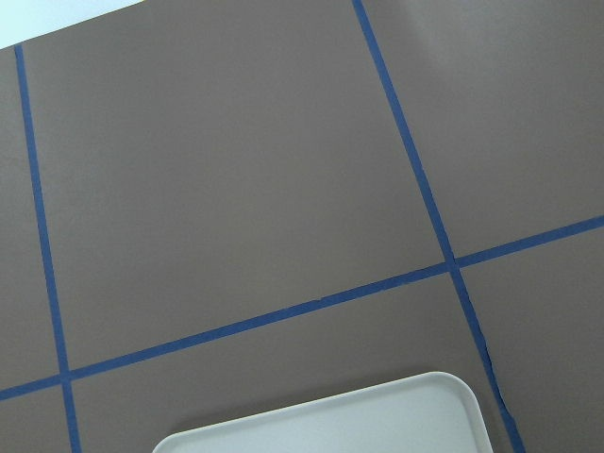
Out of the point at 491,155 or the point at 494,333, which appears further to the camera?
the point at 491,155

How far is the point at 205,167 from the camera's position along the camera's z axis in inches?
18.62

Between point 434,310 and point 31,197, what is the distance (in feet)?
1.47

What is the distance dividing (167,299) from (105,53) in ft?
0.99

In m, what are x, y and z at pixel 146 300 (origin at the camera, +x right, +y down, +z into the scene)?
(-0.159, 0.073, 0.450)

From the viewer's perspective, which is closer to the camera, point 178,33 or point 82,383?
point 82,383

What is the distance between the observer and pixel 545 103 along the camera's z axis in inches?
17.54

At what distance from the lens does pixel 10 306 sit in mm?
465

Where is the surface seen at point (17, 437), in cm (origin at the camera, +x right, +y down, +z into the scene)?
(-28.5, 20.9, 43.6)

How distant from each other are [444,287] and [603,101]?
0.25 metres

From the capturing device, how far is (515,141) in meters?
0.44

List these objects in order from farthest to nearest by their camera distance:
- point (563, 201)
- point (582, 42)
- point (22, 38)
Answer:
point (22, 38) → point (582, 42) → point (563, 201)

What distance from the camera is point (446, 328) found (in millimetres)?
412

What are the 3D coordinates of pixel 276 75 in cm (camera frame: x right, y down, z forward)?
(-2.8, -17.1, 48.6)

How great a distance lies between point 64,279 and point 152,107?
0.21 m

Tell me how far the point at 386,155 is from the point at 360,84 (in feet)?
0.28

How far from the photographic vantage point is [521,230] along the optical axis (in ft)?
1.39

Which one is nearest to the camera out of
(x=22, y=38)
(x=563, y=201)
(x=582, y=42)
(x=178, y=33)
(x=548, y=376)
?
(x=548, y=376)

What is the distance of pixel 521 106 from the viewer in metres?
0.45

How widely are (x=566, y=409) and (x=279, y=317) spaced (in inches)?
10.64

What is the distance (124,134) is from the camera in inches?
19.38

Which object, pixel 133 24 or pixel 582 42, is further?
pixel 133 24

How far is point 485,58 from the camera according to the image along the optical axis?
1.518 ft
